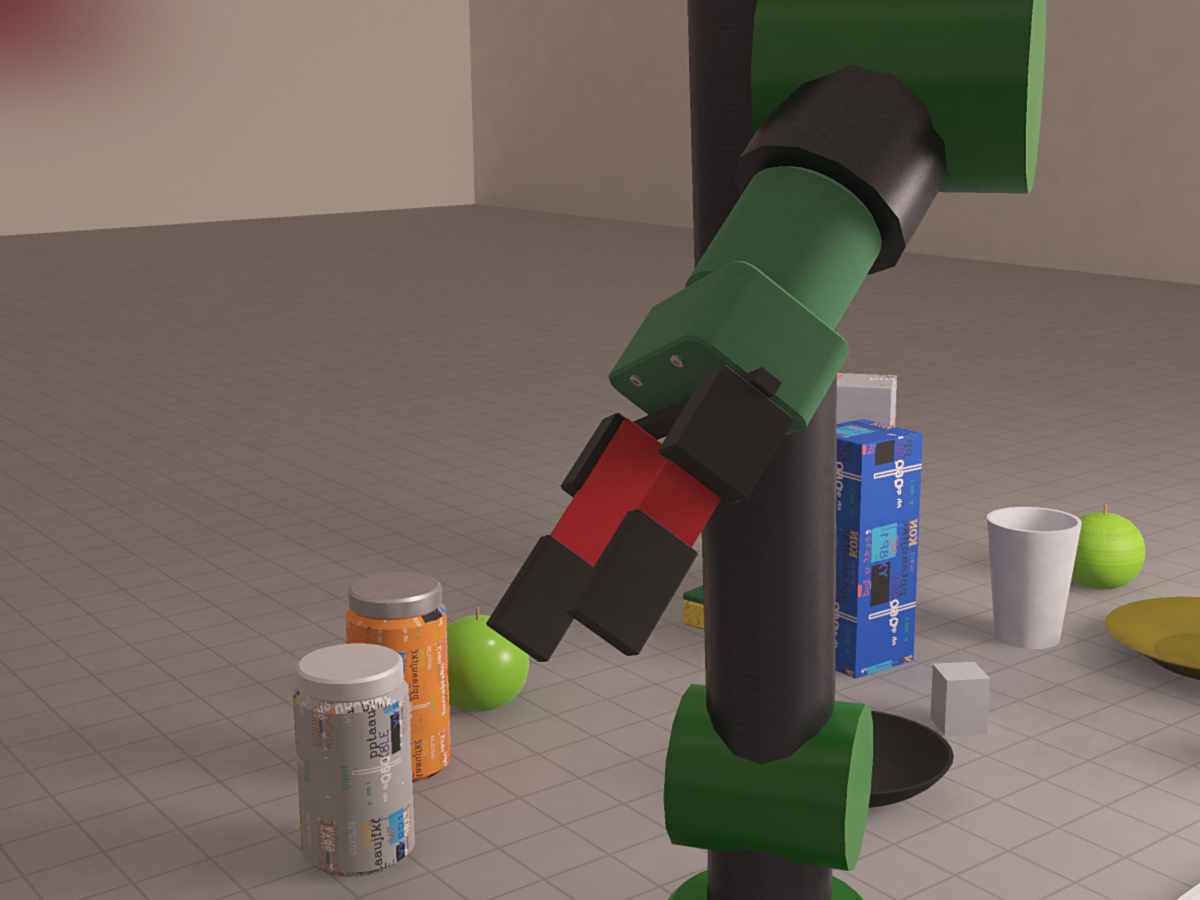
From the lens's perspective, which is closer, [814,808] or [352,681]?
[814,808]

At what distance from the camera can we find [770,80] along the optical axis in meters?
0.56

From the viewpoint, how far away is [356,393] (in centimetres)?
245.9

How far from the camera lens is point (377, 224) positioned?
5.22 meters

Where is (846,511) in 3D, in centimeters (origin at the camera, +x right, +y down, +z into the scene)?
(20.0, 5.0, 126.7)

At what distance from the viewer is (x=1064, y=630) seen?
1395mm

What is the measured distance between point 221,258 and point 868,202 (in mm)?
3939

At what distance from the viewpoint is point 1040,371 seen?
258.6 cm

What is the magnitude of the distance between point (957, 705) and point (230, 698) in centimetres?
57.2

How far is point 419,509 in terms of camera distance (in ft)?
5.91

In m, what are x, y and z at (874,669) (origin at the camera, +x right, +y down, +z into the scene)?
(0.228, 0.182, 1.299)

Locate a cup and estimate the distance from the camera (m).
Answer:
[1031,573], 1.328 m

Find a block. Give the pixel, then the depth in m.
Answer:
(960,699), 1.170 m

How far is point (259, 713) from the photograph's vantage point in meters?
1.23

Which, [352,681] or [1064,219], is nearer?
[352,681]

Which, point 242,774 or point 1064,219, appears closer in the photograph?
point 242,774

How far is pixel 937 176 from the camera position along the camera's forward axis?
21.87 inches

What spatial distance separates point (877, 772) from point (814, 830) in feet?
1.05

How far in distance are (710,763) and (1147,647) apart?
0.66 meters
